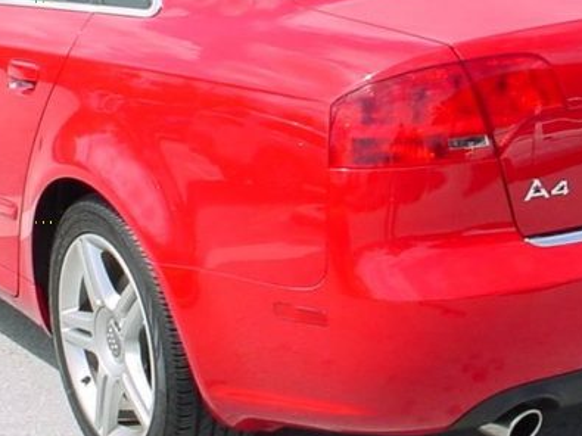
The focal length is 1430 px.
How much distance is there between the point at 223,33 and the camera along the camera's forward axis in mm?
3396

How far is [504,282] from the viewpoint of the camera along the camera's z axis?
299 cm

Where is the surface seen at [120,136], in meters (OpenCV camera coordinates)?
(-0.43, -0.20, 3.57)

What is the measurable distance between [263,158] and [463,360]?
0.62m

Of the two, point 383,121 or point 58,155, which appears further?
point 58,155

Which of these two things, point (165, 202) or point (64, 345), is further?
point (64, 345)

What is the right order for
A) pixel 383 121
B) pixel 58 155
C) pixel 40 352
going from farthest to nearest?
pixel 40 352 > pixel 58 155 > pixel 383 121

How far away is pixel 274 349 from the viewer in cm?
322

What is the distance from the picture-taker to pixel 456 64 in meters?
3.00

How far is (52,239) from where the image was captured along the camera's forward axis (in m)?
4.09

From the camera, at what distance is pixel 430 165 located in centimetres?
297

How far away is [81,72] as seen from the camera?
12.3 ft

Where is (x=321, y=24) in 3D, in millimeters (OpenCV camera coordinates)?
(70, -442, 3245)

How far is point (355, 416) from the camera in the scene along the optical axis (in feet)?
10.3

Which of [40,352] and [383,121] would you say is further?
[40,352]

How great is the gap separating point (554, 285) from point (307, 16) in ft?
2.79

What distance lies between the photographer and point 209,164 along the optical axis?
10.8ft

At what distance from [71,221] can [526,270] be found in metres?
1.36

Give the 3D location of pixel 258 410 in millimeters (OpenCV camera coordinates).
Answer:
(-74, 442, 3324)

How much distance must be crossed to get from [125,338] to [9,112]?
0.79 meters

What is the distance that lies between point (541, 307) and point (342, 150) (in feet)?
1.76

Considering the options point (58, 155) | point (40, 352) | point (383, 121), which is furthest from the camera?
point (40, 352)

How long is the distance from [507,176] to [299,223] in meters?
0.46
